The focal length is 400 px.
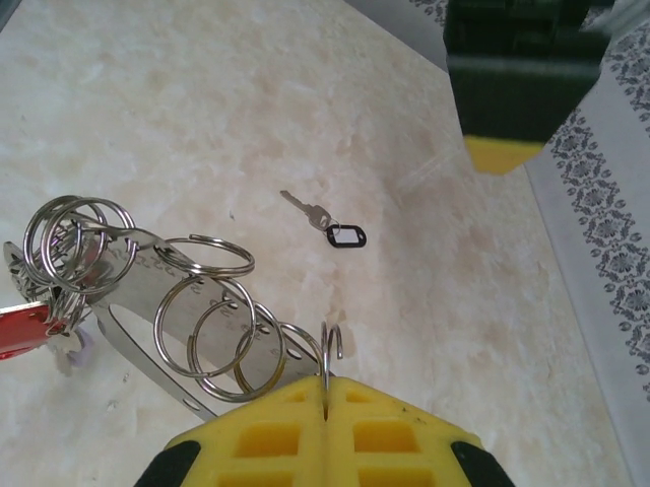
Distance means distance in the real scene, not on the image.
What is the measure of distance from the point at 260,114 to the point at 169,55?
0.091 meters

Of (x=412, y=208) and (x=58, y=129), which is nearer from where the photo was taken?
(x=58, y=129)

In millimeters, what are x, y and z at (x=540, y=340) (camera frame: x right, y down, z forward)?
(268, 115, 494)

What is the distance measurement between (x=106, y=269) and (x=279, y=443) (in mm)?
90

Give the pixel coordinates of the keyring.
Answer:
(203,315)

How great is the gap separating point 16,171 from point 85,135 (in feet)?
0.167

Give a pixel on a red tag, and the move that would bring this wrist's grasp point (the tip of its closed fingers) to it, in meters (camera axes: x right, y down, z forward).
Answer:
(20, 330), offset (-0.107, -0.006, 0.045)

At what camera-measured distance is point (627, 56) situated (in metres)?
0.664

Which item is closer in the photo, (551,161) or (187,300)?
(187,300)

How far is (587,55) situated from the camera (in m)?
0.149

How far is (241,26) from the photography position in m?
0.419

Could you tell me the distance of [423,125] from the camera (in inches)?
22.04

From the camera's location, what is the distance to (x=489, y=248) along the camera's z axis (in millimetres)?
516

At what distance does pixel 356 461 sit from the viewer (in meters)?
0.059

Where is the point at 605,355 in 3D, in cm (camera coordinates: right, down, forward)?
(39.8, 15.3, 56.0)

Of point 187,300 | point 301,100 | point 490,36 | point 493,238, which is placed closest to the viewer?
point 187,300

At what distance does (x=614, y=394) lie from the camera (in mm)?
534

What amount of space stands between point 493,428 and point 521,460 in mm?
44

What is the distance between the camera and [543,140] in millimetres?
174
